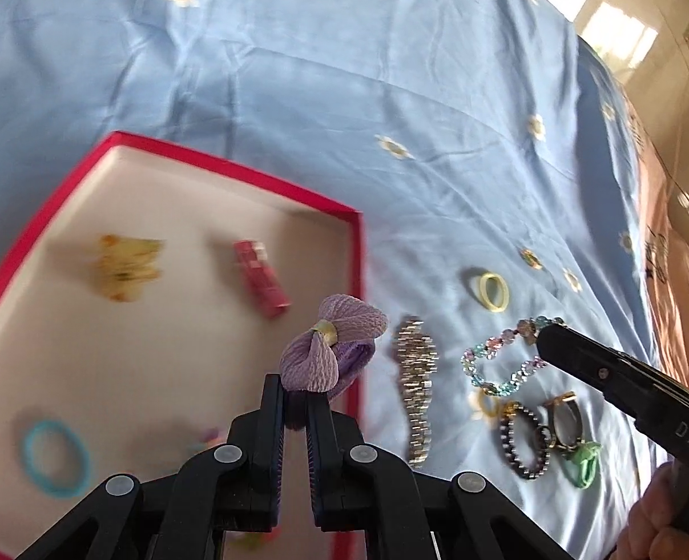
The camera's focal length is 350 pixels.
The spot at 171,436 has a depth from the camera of 15 cm.
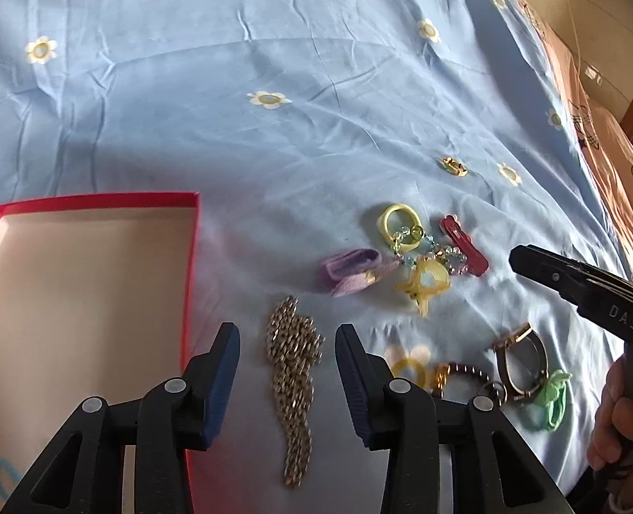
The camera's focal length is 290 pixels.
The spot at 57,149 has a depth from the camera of 22 cm.
